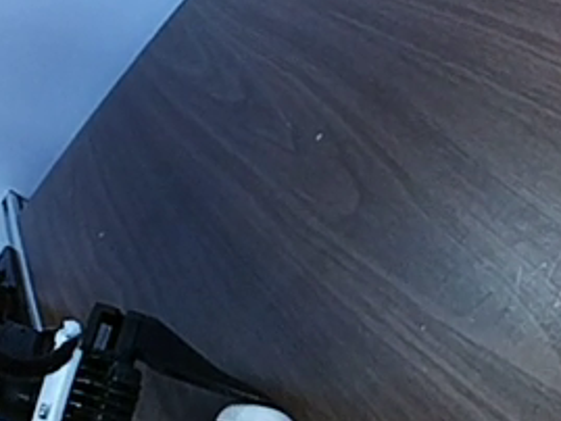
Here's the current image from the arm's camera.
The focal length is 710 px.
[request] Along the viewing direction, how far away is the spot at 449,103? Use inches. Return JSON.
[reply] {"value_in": 15.7}
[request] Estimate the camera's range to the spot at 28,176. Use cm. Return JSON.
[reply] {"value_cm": 82.4}
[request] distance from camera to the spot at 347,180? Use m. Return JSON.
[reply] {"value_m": 0.428}
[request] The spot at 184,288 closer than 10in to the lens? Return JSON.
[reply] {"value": false}
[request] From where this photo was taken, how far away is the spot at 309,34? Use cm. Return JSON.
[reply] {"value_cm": 54.0}
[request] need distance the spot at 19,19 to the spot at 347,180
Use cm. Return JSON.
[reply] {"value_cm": 49.6}
